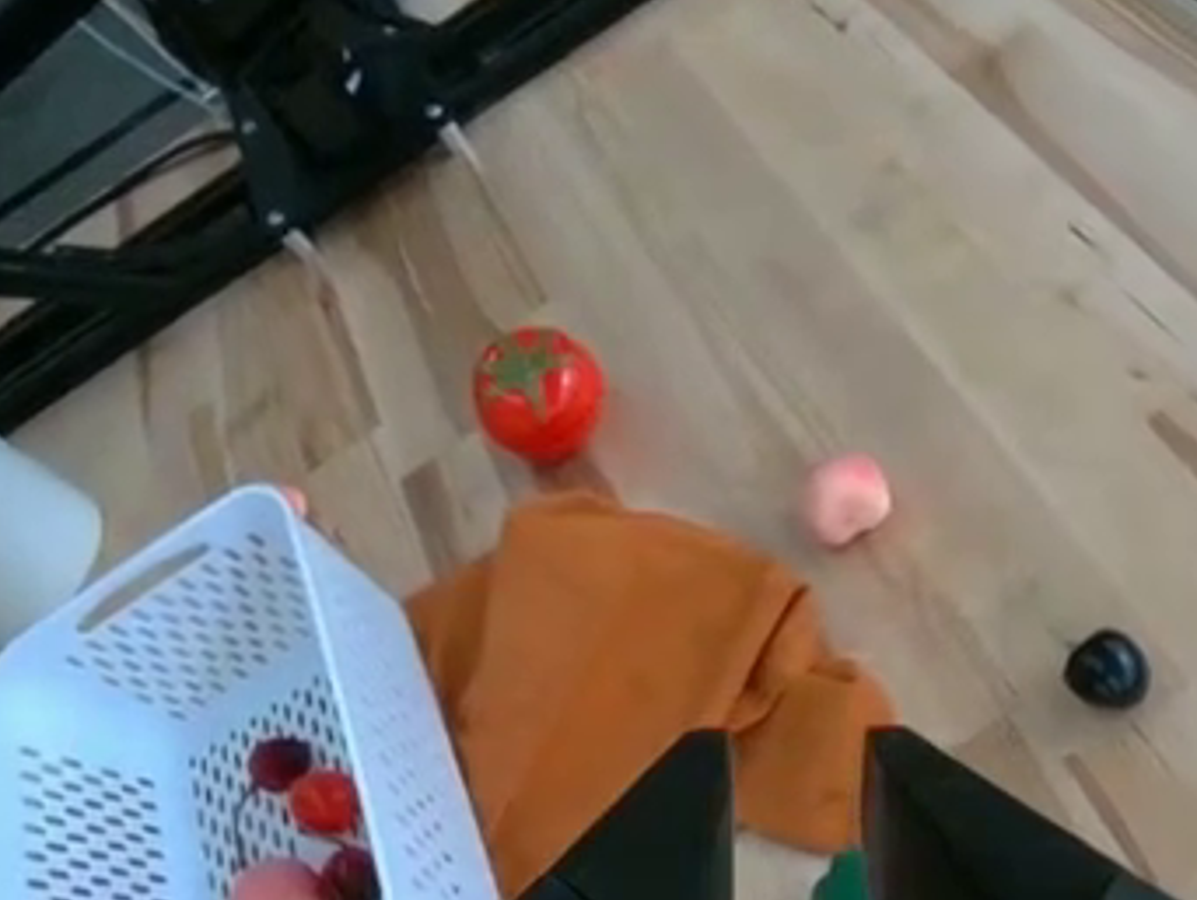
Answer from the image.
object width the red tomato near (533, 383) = 5 cm
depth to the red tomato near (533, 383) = 46 cm
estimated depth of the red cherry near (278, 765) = 43 cm
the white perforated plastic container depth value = 46 cm
